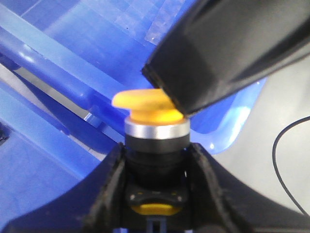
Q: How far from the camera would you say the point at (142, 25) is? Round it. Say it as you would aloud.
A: forty centimetres
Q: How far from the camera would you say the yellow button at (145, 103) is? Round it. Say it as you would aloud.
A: ten centimetres
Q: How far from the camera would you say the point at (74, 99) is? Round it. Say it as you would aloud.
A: twenty centimetres
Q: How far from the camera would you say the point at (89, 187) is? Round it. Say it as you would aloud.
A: seven centimetres
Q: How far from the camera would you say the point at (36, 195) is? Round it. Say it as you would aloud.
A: twenty-eight centimetres
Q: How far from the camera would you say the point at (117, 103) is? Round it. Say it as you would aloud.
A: ten centimetres
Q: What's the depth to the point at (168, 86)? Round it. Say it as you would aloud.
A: nine centimetres
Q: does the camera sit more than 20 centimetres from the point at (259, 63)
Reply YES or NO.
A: NO
